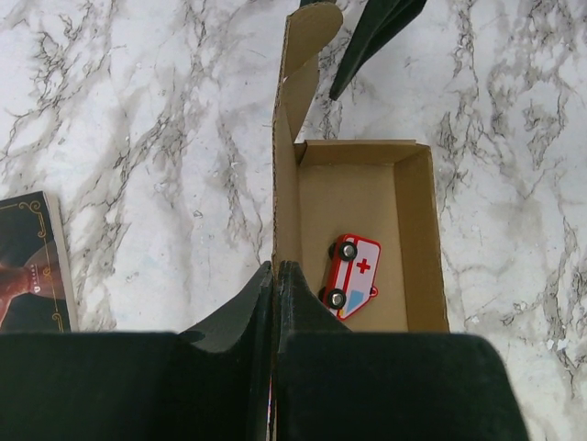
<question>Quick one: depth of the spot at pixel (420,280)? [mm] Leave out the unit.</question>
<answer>300</answer>
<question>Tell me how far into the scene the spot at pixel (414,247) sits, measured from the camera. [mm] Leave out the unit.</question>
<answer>306</answer>
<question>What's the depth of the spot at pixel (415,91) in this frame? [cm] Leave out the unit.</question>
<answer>36.1</answer>
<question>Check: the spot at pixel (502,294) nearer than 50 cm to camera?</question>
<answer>yes</answer>
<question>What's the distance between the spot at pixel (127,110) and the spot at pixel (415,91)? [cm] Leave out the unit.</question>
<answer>28.6</answer>
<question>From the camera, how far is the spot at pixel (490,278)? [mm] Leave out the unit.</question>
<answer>323</answer>
